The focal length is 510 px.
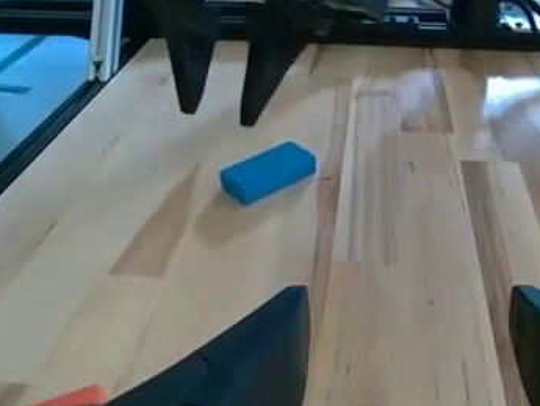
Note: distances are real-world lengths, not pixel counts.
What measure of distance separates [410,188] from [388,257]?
0.070 m

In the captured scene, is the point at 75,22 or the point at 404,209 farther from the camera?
the point at 75,22

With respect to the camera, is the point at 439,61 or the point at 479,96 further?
the point at 439,61

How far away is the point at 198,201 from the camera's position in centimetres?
35.4

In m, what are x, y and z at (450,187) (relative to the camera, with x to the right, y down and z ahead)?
(0.125, -0.011, 0.340)

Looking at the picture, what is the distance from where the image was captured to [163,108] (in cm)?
46.2

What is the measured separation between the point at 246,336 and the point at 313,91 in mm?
409

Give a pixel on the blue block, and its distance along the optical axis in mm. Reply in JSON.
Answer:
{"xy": [268, 173], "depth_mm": 351}

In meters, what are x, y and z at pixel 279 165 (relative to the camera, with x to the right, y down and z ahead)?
(0.008, -0.026, 0.357)

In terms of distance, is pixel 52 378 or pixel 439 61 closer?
pixel 52 378

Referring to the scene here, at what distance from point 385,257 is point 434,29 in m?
0.337

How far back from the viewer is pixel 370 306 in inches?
10.48

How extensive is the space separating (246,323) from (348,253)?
0.219 meters

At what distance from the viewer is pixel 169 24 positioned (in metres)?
0.334

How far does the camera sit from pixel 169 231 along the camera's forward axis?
33.1 cm

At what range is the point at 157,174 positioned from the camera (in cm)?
38.2

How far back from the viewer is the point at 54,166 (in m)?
0.402

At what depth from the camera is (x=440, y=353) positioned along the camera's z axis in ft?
0.780
